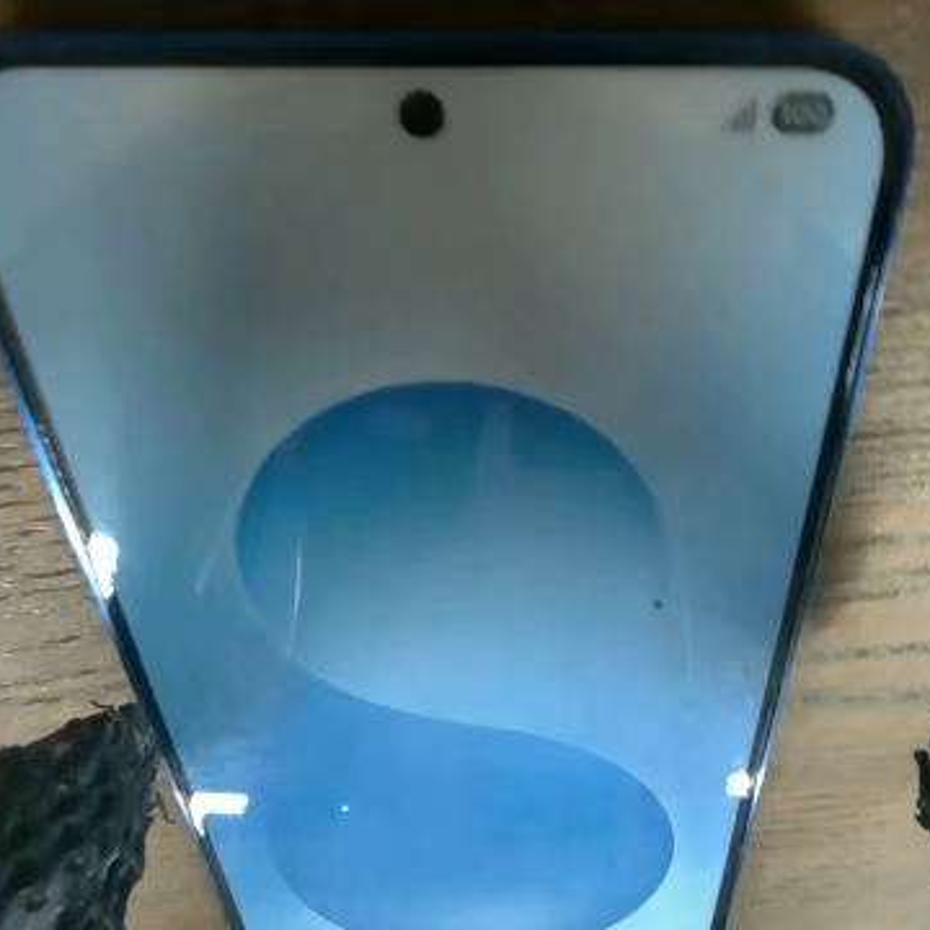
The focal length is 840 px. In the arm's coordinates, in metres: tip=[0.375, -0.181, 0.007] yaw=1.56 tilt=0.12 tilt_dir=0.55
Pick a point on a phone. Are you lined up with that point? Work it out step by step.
Phone: at (432, 293)
Going straight down, the gripper lands at: (545, 716)
Gap right in the picture ≈ -0.011 m
Gap up in the picture ≈ 0.054 m
Picture right, in the arm's axes = (cos(yaw), sin(yaw)) = (cos(1.56), sin(1.56)) = (0.011, 1.000)
Picture up, in the arm's axes = (-sin(yaw), cos(yaw)) = (-1.000, 0.011)
Move = gap right · picture right + gap up · picture up = -0.011 · (0.011, 1.000) + 0.054 · (-1.000, 0.011) = (-0.054, -0.010) m
New position = tip + move = (0.375, -0.181) + (-0.054, -0.010) = (0.321, -0.191) m
Length of the move = √((-0.054)² + (-0.010)²) = 0.055 m
Lined up (within 0.02 m)? 0.055 ≥ 0.02, so no
